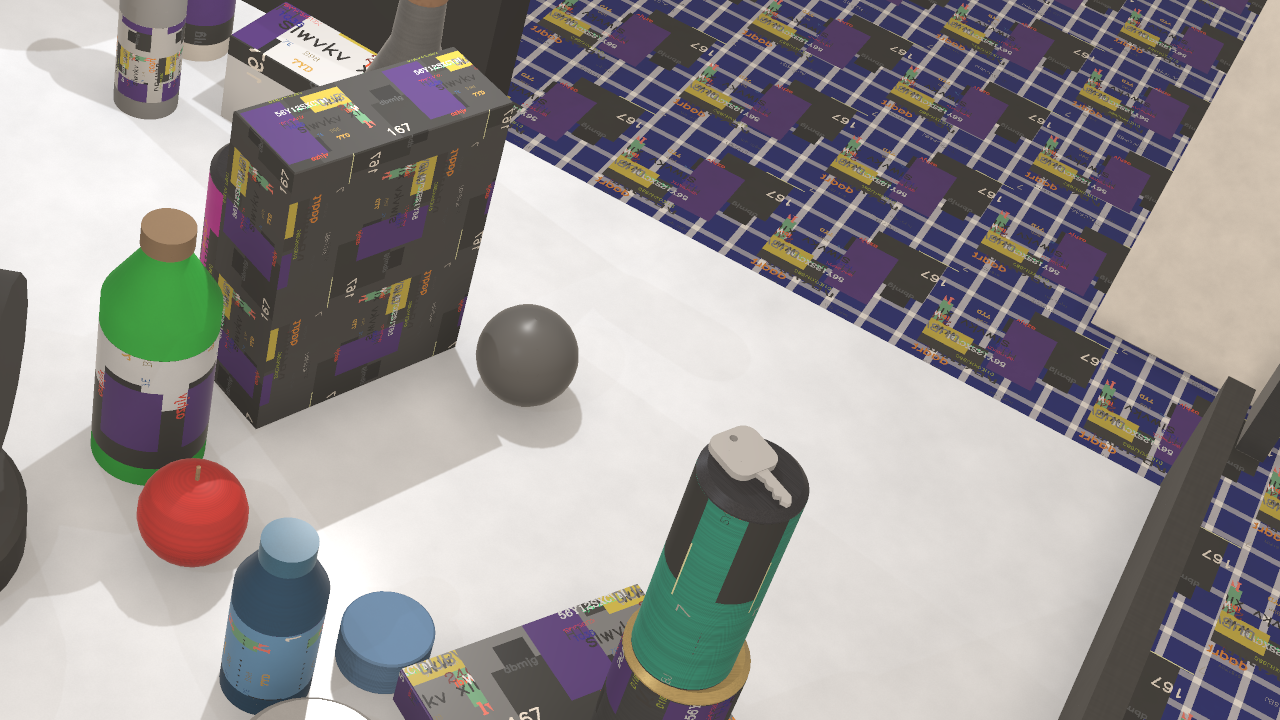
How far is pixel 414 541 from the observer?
1.166 m

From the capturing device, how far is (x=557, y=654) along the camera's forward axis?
1.095 metres

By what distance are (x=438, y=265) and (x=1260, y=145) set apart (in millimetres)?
1640

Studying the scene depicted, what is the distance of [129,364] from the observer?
1080 millimetres

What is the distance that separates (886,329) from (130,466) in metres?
1.688

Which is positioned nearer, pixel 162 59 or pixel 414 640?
pixel 414 640

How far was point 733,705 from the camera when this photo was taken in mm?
969

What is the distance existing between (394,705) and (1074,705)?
0.395m

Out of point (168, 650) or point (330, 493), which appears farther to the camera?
point (330, 493)

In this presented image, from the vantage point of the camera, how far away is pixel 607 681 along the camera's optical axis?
98.4cm

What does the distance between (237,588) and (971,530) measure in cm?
51.4

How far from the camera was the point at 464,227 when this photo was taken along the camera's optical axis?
1.206 m

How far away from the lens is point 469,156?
3.805ft

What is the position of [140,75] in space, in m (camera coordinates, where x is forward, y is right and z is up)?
(1.357, -0.350, 0.200)

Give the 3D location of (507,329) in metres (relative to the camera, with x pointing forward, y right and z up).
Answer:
(1.229, -0.084, 0.019)

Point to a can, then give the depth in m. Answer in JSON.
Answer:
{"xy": [715, 572], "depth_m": 0.879}

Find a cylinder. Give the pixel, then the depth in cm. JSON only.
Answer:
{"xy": [382, 639], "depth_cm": 107.5}

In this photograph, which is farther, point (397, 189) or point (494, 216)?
point (494, 216)

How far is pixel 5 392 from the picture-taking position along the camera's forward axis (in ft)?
3.284
